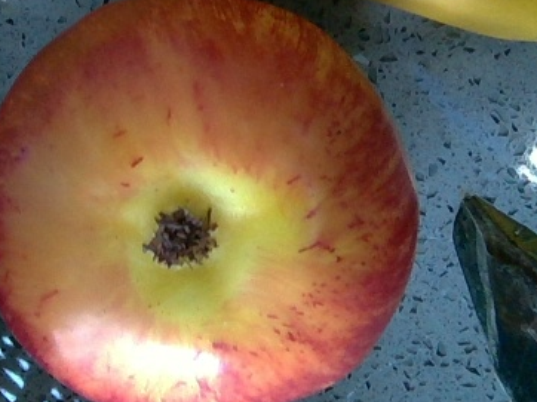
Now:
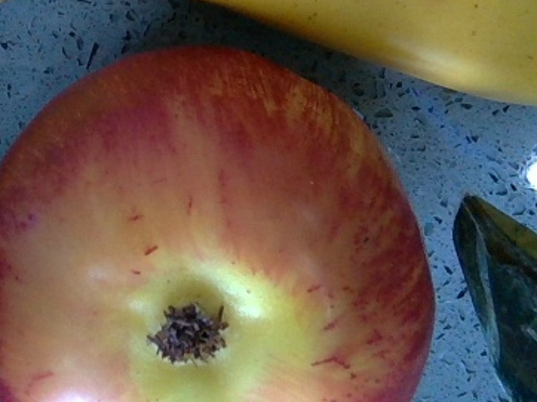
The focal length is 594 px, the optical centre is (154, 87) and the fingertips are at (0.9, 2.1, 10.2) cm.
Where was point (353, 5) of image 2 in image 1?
out of view
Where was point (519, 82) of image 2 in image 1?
[522, 13]
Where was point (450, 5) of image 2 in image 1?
out of view
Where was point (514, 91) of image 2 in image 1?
[516, 23]
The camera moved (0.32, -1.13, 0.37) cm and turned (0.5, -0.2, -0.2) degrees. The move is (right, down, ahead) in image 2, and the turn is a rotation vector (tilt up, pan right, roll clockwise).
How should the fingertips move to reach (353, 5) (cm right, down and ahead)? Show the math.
Match in image 1: out of view, so can't triangulate
Estimated depth ≈ 9.9 cm
Right of the camera = (x − centre x) × depth ÷ focal length = (353 − 154) × 9.9 ÷ 594 = 3.3 cm
Down from the camera = (y − centre y) × depth ÷ focal length = (5 − 87) × 9.9 ÷ 594 = -1.4 cm
Offset = (right, down, depth) − fingertips = (3.3, -1.4, 9.9) − (0.9, 2.1, 10.2) = (2.4, -3.5, -0.3) cm
Between the fingers? no
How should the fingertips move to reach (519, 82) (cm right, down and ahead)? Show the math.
Match in image 1: (522, 13)
Lens distortion: small
With the camera's turn undone = (522, 13) rotated by (-0.5, 0.2, 0.2) degrees = (525, 19)
Parallax in y = 19 − 82 = -63 px
Pixels from centre = 19 − 87 = -68 px
Depth = (focal length × move down − pixels from centre × move ahead) ÷ parallax = (594 × (-1.13) − (-68) × 0.37) ÷ (-63) = (-671.22 − (-25.16)) ÷ (-63) = -646.06 ÷ (-63) = 10.3 cm
Right of the camera = (x − centre x) × depth ÷ focal length = (519 − 154) × 10.3 ÷ 594 = 6.3 cm
Down from the camera = (y − centre y) × depth ÷ focal length = (82 − 87) × 10.3 ÷ 594 = -0.1 cm
Offset = (right, down, depth) − fingertips = (6.3, -0.1, 10.3) − (0.9, 2.1, 10.2) = (5.4, -2.2, 0.1) cm
Between the fingers? no
